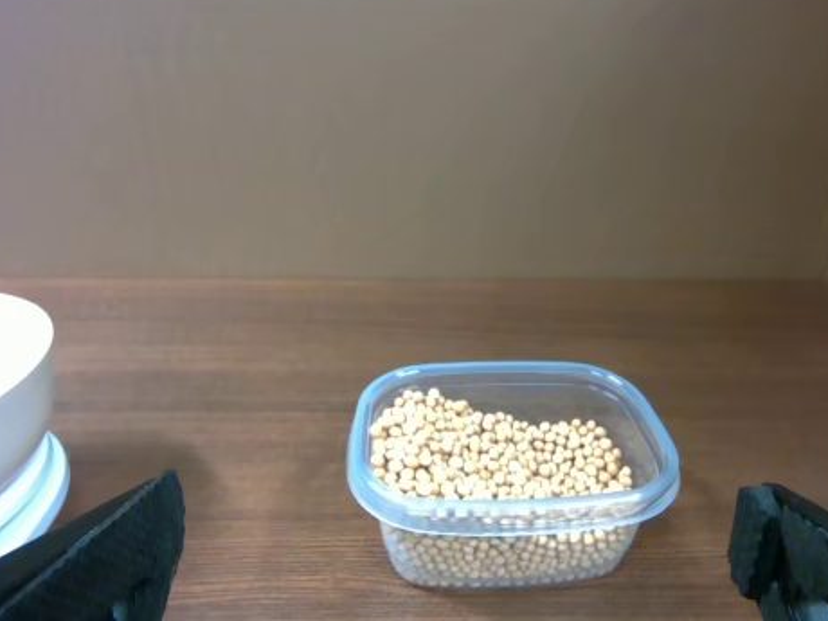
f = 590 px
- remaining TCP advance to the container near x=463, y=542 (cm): 12.1
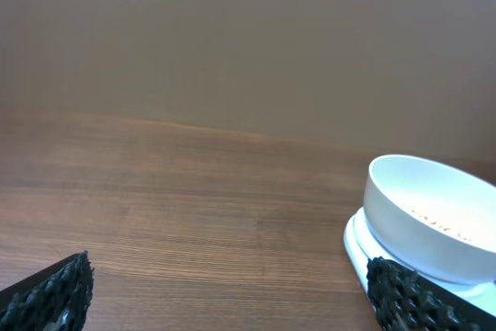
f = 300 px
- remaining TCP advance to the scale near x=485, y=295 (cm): 14.3
